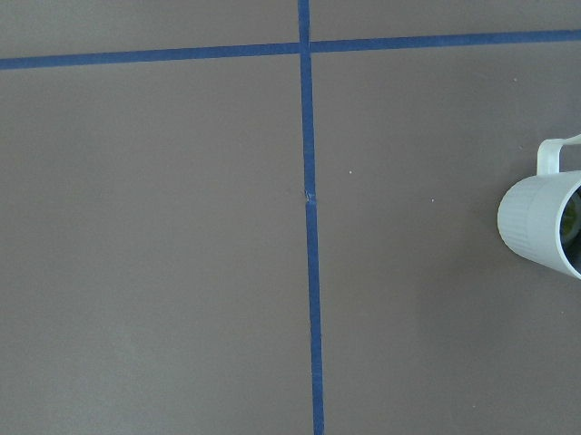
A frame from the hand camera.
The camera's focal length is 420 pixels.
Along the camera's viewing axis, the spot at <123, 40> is 383 mm out.
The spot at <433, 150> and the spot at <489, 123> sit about 55 mm from each other.
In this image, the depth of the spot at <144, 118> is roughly 386 mm.
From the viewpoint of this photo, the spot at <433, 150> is 380 mm away.
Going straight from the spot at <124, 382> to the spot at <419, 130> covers 363 mm.
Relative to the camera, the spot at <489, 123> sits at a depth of 377 mm.
